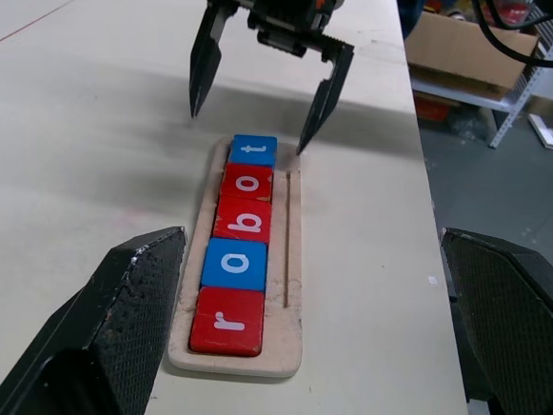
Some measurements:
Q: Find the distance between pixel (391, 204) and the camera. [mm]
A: 261mm, roughly.
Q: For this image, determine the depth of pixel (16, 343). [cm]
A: It's 16.1cm away.
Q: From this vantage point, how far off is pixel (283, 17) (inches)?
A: It's about 9.3in away.
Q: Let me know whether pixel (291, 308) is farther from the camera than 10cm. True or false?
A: true
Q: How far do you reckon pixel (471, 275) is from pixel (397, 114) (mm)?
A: My estimate is 293mm.
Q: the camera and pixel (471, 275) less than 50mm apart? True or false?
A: false
